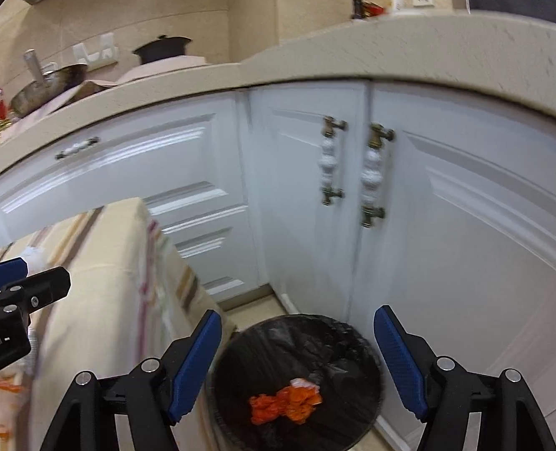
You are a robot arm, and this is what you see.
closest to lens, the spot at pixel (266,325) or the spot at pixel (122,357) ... The spot at pixel (122,357).
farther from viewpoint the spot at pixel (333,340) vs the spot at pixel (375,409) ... The spot at pixel (333,340).
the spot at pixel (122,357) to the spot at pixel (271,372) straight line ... 30.8 cm.
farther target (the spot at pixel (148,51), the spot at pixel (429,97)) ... The spot at pixel (148,51).
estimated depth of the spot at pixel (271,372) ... 40.1 cm.
